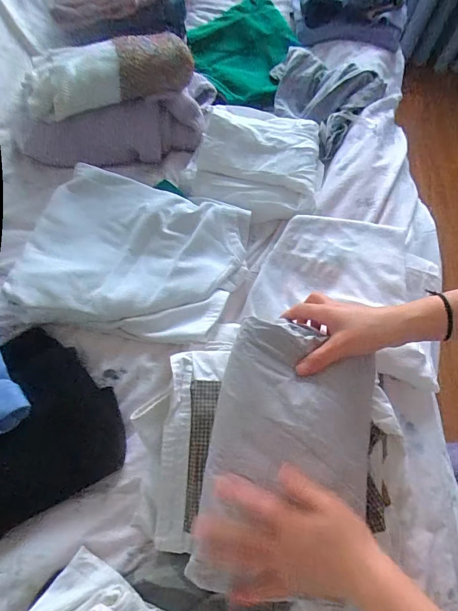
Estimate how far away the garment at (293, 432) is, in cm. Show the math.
Edge pixels: (275, 320), (224, 594)
Real size ≈ 28.6 cm
Size in pixels = √((275 - 224)² + (594 - 320)²) = 279 px
Focal length ≈ 360 px
Distance from the camera = focal length × real size / size in pixels = 360 × 28.6 / 279 = 36.9 cm
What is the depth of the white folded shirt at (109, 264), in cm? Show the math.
Edge pixels: (9, 271), (247, 271)
Real size ≈ 34.7 cm
Size in pixels = 247 - 9 = 238 px
Distance from the camera = focal length × real size / size in pixels = 360 × 34.7 / 238 = 52.5 cm
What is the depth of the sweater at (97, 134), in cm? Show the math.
Edge pixels: (18, 146), (202, 124)
Real size ≈ 34.2 cm
Size in pixels = √((202 - 18)² + (146 - 124)²) = 185 px
Distance from the camera = focal length × real size / size in pixels = 360 × 34.2 / 185 = 66.6 cm
